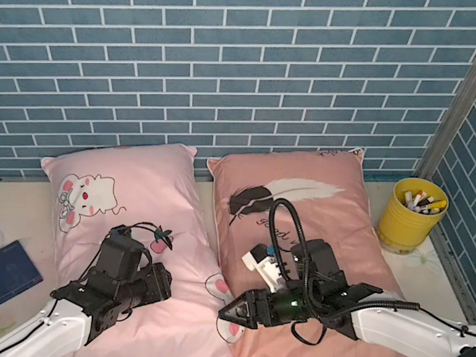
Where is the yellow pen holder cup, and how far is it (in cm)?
(412, 209), 99.4 cm
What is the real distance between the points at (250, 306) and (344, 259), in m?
0.312
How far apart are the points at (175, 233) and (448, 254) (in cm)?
71.0
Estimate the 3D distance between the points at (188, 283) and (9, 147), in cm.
64.1
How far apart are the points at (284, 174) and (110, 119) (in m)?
0.457
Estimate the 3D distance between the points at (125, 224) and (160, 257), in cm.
14.7
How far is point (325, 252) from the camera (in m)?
0.718
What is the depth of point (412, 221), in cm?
99.2
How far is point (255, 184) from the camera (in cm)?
111.9
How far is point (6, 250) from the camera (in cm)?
106.8
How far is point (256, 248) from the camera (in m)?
0.829
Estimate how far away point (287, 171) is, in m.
1.167
